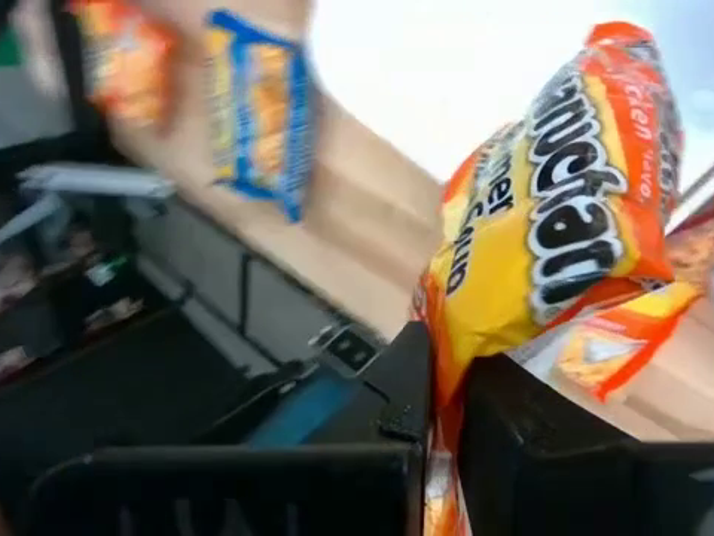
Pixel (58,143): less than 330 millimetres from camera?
no
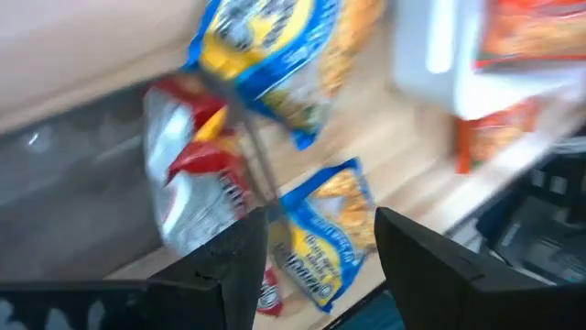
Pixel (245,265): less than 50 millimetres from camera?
no
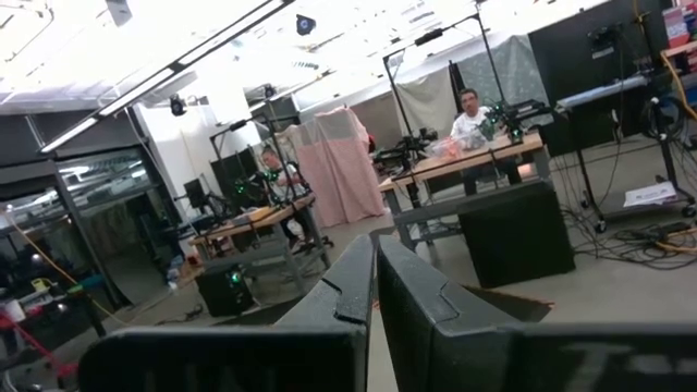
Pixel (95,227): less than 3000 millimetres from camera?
no
